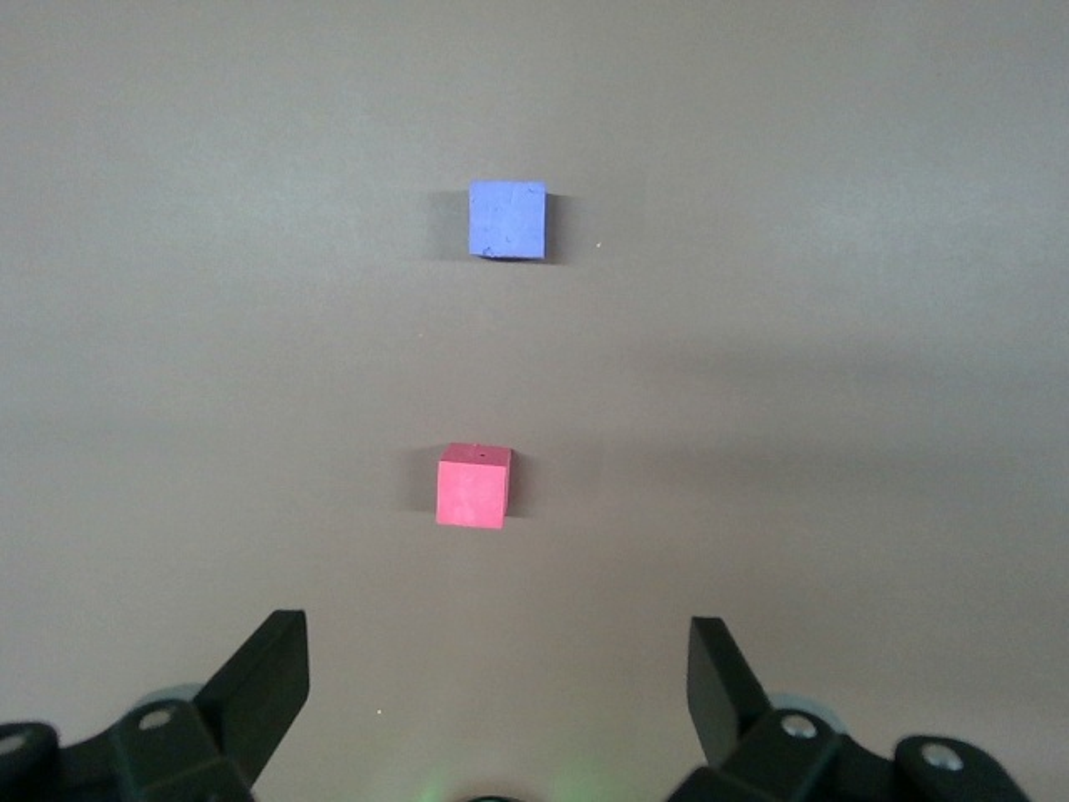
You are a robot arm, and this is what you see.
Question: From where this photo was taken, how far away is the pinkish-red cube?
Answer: 57.2 centimeters

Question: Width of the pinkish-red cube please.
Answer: 6.1 centimeters

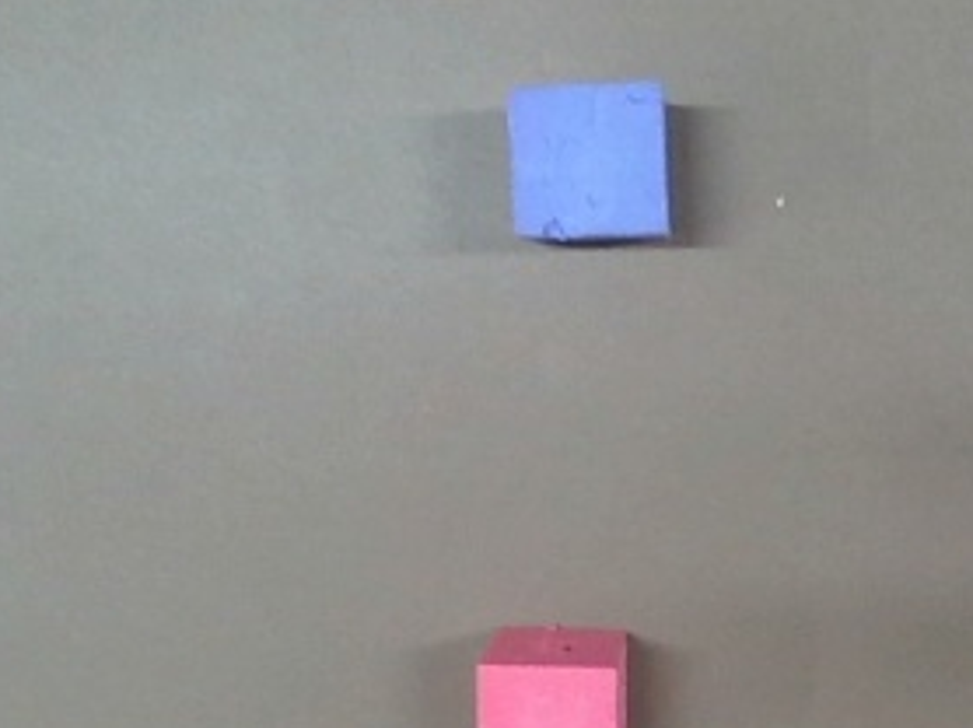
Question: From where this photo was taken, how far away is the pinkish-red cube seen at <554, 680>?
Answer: 57.9 centimeters

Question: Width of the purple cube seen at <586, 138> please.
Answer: 6.1 centimeters

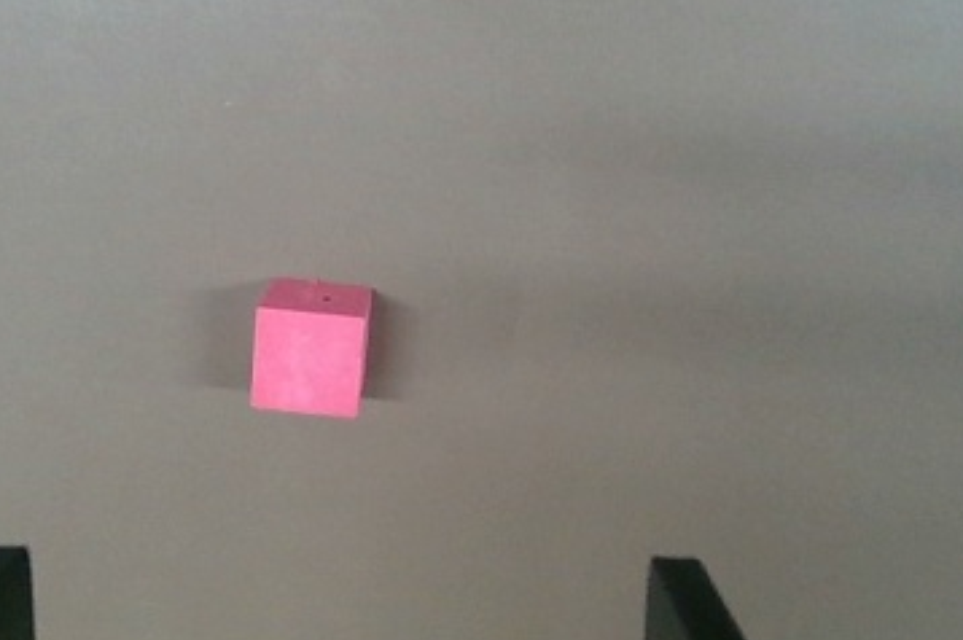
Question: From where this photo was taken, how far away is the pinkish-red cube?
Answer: 57.1 centimeters

